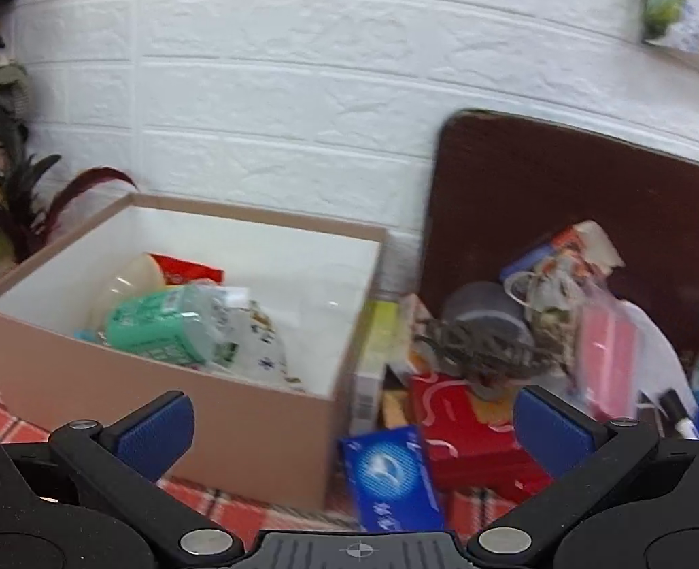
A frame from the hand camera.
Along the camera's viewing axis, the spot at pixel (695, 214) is 41 cm out.
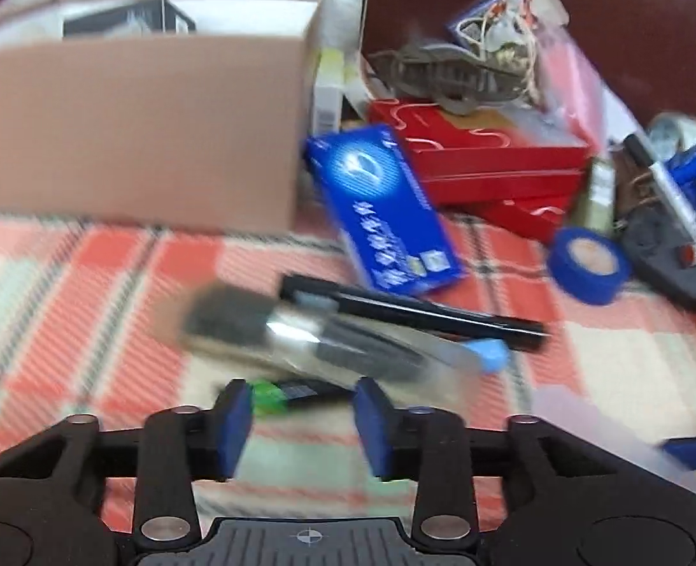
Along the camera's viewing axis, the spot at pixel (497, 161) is 29 cm out.
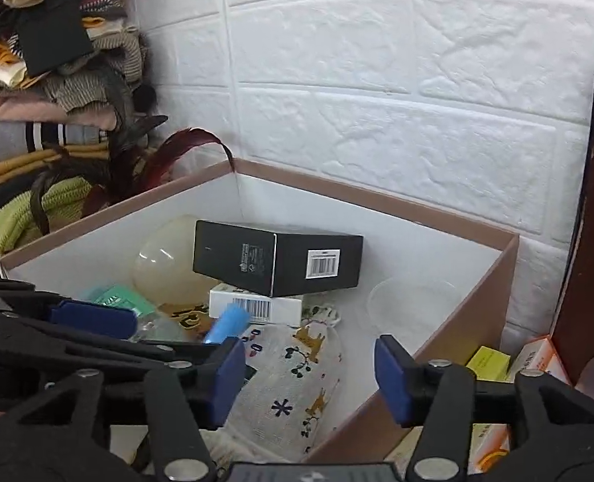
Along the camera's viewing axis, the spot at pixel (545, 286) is 24 cm out.
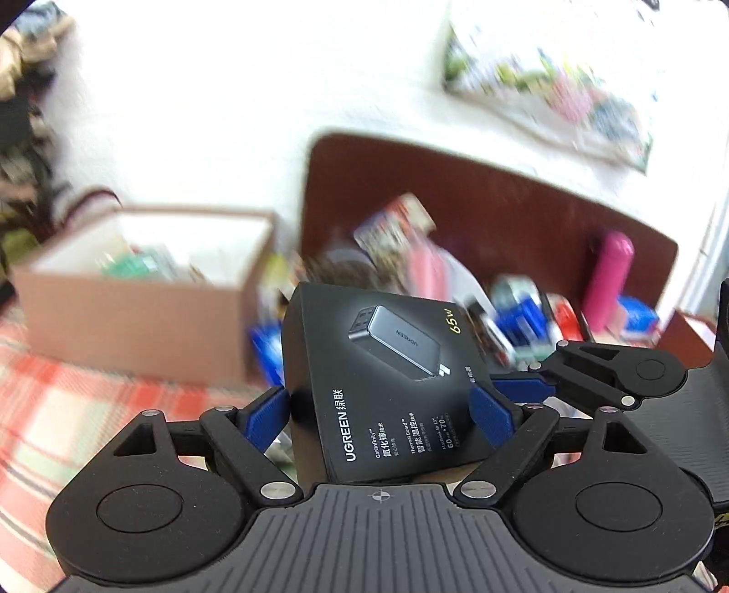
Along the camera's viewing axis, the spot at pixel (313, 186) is 47 cm out.
